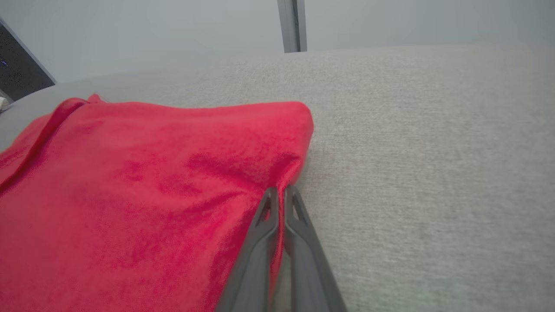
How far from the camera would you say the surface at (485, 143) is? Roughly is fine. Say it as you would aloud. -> thirteen centimetres
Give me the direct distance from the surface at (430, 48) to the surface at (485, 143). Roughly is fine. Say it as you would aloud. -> eighteen centimetres
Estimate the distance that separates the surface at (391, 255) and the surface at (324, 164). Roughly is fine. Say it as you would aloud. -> six centimetres
